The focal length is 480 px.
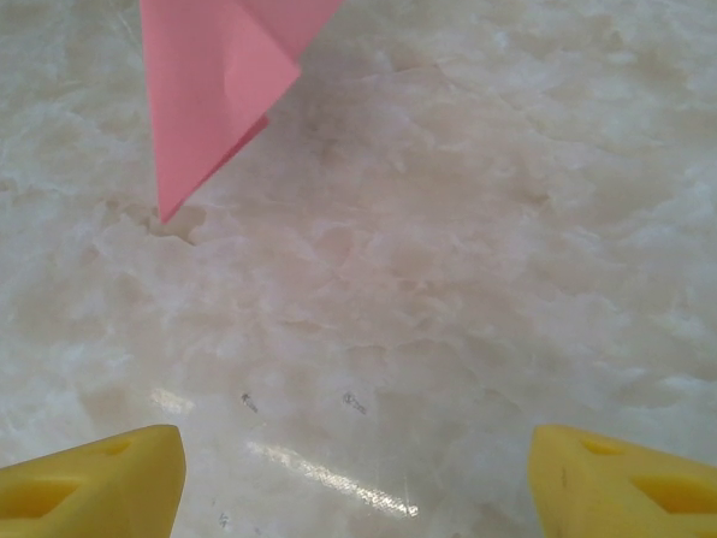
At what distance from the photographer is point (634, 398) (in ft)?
0.712

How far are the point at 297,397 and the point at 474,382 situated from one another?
87 mm

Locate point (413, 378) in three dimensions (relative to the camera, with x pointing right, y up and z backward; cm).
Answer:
(2.7, -5.4, -23.3)

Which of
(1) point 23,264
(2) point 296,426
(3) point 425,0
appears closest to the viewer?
(2) point 296,426

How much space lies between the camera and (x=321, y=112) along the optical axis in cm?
32.7

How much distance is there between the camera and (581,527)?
0.241ft

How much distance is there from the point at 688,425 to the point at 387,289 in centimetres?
15.1

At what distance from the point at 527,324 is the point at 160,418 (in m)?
0.192

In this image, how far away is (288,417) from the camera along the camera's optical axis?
0.232 m

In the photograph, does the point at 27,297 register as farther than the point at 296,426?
Yes

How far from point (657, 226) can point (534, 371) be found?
0.110 m

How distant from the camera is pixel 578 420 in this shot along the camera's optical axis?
0.707 ft

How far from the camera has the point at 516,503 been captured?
0.666ft

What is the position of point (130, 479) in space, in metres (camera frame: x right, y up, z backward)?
(-0.036, -0.033, -0.073)

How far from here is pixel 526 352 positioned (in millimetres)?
233

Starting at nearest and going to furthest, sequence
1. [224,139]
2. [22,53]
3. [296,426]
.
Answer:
1. [224,139]
2. [296,426]
3. [22,53]

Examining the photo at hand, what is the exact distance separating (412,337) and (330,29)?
261mm

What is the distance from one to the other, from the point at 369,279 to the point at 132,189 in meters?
0.177

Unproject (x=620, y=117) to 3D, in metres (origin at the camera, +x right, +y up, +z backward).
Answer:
(0.164, 0.095, -0.295)

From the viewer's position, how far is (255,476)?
22.0 centimetres

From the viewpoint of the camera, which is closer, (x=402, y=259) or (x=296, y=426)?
(x=296, y=426)

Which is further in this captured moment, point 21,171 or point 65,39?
point 65,39

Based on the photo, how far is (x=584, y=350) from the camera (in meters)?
0.230
